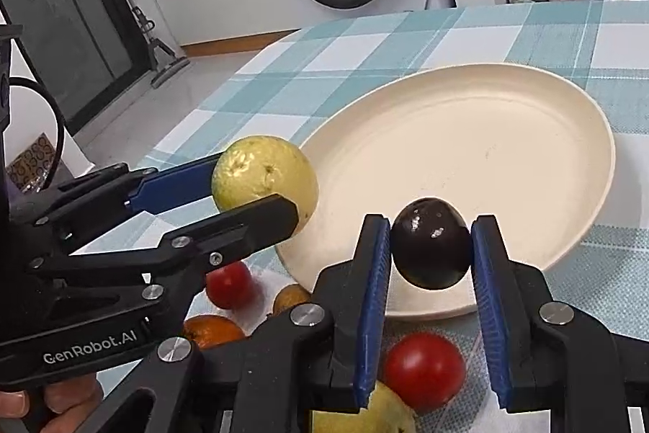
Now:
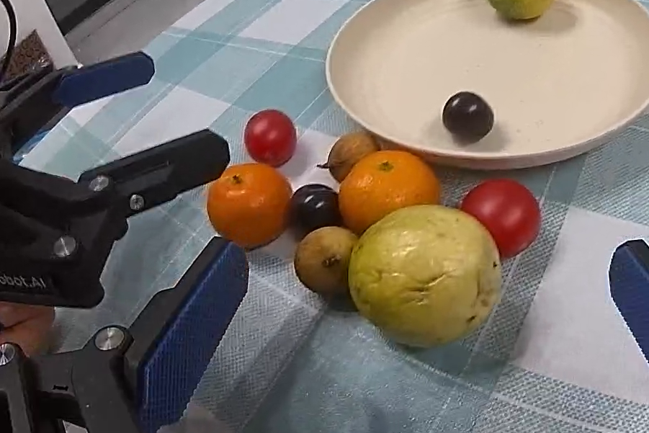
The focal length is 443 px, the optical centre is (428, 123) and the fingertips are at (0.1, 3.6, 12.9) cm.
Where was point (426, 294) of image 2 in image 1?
out of view
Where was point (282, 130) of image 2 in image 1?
[236, 276]
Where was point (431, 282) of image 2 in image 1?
out of view
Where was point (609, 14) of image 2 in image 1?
[558, 108]
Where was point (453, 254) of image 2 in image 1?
[350, 431]
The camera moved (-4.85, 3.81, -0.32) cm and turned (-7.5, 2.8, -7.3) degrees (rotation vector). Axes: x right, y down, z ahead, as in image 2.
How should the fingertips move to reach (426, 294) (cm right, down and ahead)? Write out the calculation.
Same point in image 1: out of view, so can't triangulate
Depth by eye: about 12.2 cm
Right of the camera: about -0.1 cm
Down from the camera: about 5.0 cm
From the fingertips = (right, down, depth) - fingertips = (-0.1, 5.0, 12.2) - (0.1, 3.6, 12.9) = (-0.2, 1.4, -0.7) cm
Is that point where the fingertips would close? maybe
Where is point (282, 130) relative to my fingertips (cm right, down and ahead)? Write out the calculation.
Same point in image 1: (236, 276)
Lens distortion: too large to triangulate
Depth by eye: about 22.0 cm
Right of the camera: about -7.6 cm
Down from the camera: about 0.3 cm
From the fingertips = (right, down, depth) - fingertips = (-7.6, 0.3, 22.0) - (0.1, 3.6, 12.9) = (-7.7, -3.3, 9.1) cm
Is that point where the fingertips would close? no
